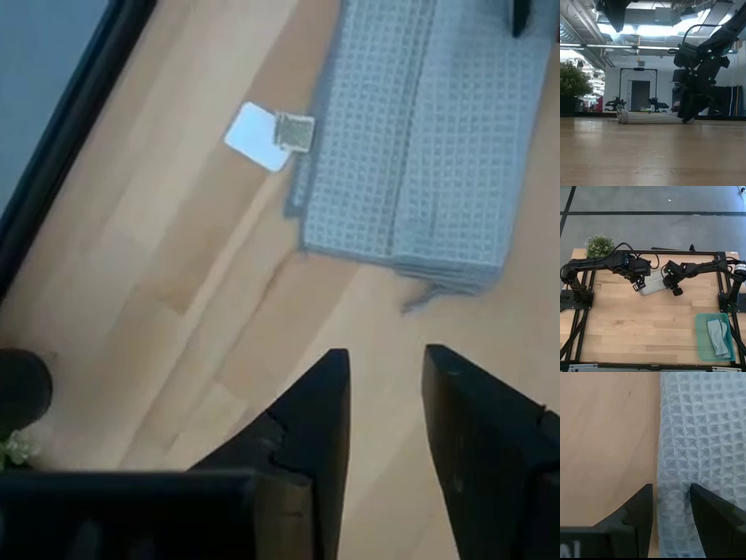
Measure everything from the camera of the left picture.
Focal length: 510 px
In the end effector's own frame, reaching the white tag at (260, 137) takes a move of 0.06 metres to the left, 0.03 metres up and 0.28 metres forward.
